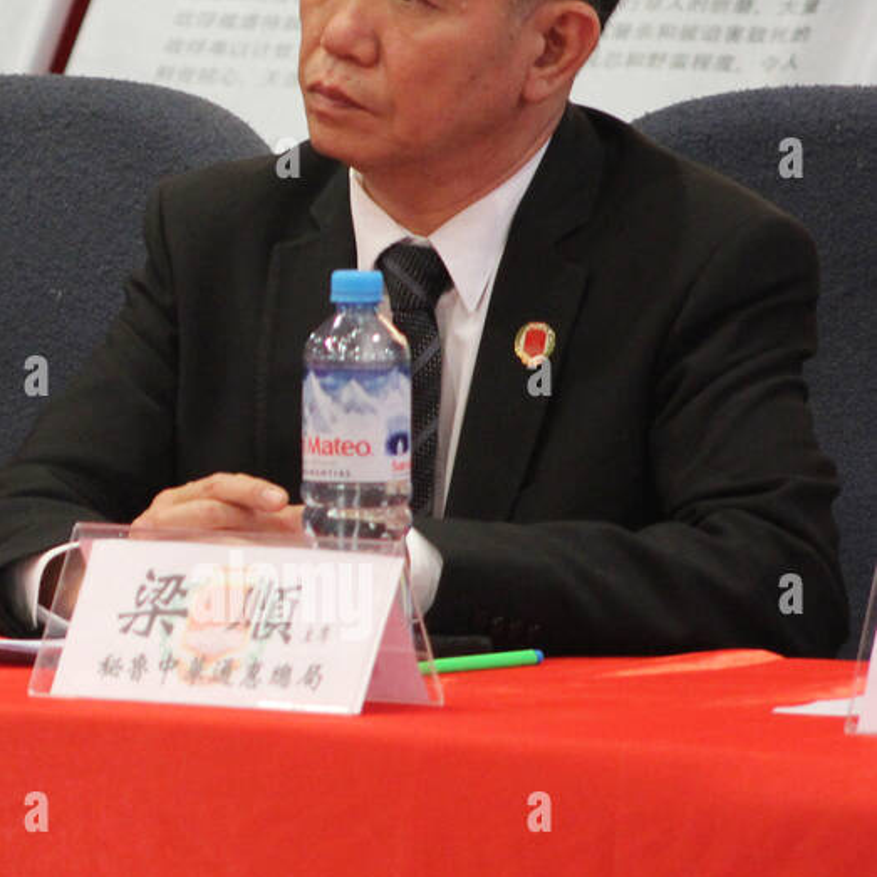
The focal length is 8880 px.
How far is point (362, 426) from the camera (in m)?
5.174
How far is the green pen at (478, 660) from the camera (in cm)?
509.1
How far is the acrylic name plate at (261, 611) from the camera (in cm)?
492.7
